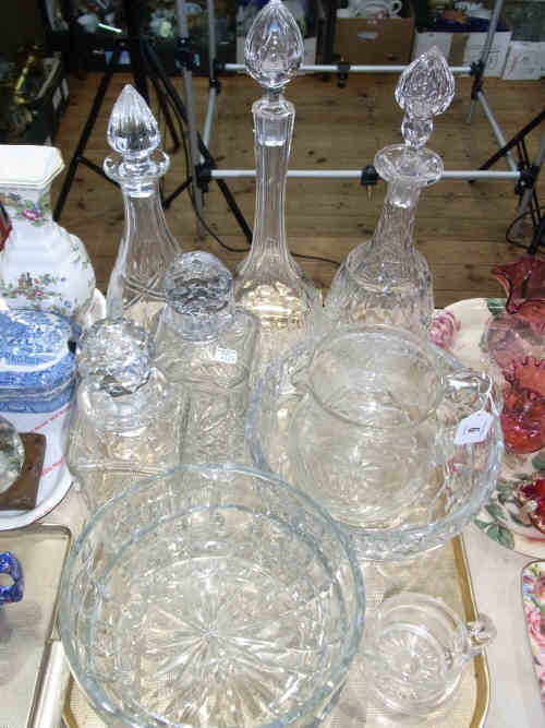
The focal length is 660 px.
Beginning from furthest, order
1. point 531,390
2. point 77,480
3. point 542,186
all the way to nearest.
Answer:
point 542,186 → point 531,390 → point 77,480

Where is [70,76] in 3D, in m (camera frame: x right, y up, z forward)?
(-0.71, 1.01, 2.33)

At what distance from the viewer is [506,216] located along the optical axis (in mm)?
1878

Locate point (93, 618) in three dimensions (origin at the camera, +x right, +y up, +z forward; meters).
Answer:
(-0.14, -0.20, 0.53)

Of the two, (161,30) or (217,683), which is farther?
(161,30)

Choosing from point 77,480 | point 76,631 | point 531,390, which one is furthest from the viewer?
point 531,390

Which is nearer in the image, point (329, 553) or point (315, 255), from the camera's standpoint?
point (329, 553)

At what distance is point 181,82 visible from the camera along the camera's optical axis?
2338 millimetres

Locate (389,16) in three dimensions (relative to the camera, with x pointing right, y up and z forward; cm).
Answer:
(38, 113, 216)

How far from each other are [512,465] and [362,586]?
34cm

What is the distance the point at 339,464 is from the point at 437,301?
1.04m

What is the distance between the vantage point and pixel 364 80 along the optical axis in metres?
2.40

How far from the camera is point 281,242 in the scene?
759mm

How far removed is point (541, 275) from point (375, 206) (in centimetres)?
112

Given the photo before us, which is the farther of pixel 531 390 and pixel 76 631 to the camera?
pixel 531 390

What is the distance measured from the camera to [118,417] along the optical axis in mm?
578

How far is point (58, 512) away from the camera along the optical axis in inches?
26.8

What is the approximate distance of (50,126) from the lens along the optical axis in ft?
6.63

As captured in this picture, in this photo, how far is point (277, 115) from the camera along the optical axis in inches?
25.1

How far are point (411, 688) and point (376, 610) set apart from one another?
0.07 m

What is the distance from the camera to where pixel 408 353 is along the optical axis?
64cm

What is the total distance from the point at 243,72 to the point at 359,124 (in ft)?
1.35

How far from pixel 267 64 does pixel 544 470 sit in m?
0.52
